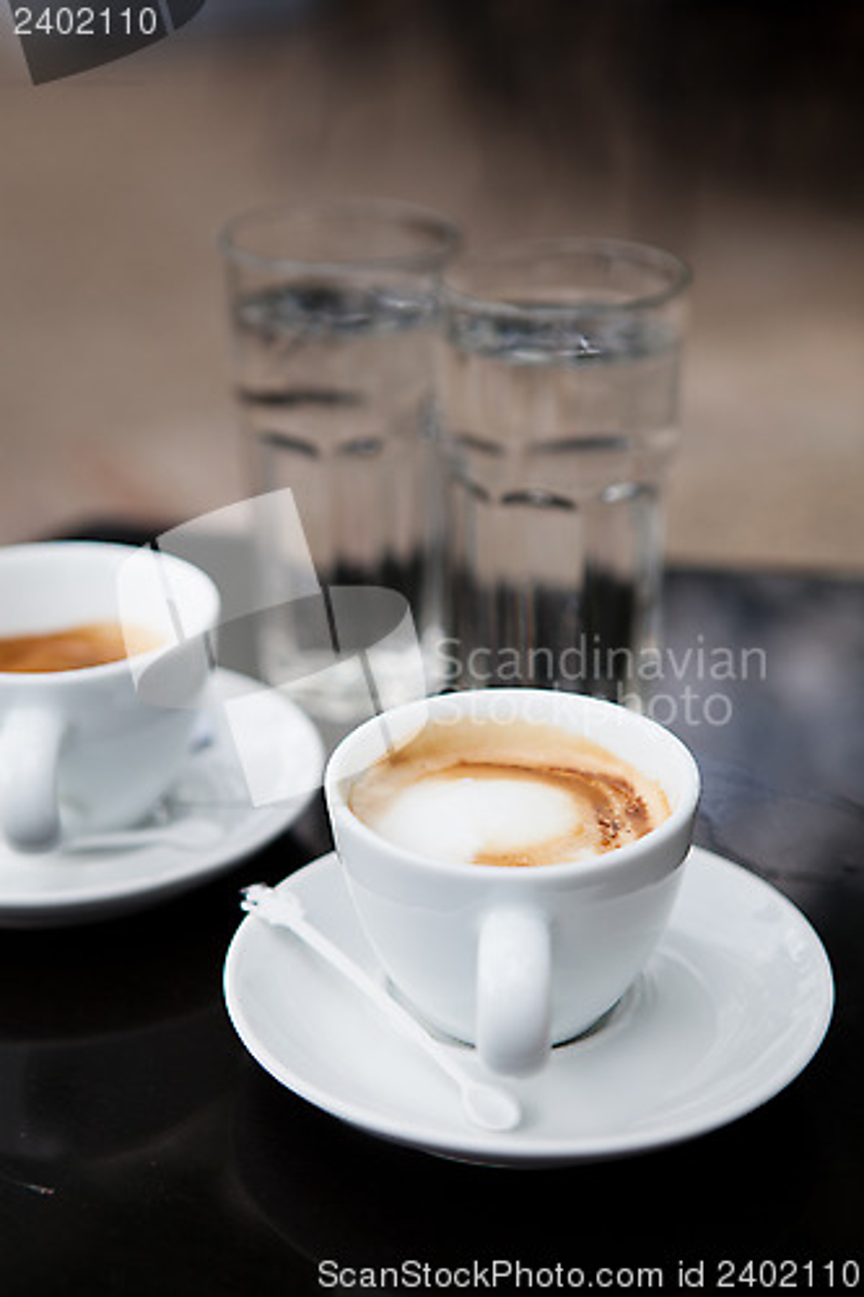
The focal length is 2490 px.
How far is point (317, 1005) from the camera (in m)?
0.536
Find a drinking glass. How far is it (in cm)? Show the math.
Location: (341, 439)
Endpoints: (330, 206), (356, 714)
Size in pixels = sqrt((356 - 330)**2 + (714 - 206)**2) = 509 px
Physical size ~ 15.8 cm
Depth = focal length * physical size / size in pixels = 2490 * 15.8 / 509 = 77.3 cm
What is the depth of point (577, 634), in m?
0.761
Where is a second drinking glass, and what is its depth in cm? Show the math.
Location: (561, 463)
Endpoints: (551, 686), (566, 239)
Size in pixels = sqrt((566 - 551)**2 + (686 - 239)**2) = 447 px
Physical size ~ 13.2 cm
Depth = focal length * physical size / size in pixels = 2490 * 13.2 / 447 = 73.5 cm
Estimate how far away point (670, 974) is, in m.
0.551
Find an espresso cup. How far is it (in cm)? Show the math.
Location: (512, 914)
Endpoints: (465, 1041), (569, 693)
Size in pixels = sqrt((569 - 465)**2 + (1041 - 693)**2) = 363 px
Physical size ~ 7.4 cm
Depth = focal length * physical size / size in pixels = 2490 * 7.4 / 363 = 50.8 cm
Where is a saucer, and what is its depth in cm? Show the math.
Location: (595, 1082)
Endpoints: (242, 1041), (828, 1020)
Size in pixels = sqrt((828 - 242)**2 + (1041 - 1020)**2) = 586 px
Physical size ~ 12.3 cm
Depth = focal length * physical size / size in pixels = 2490 * 12.3 / 586 = 52.3 cm
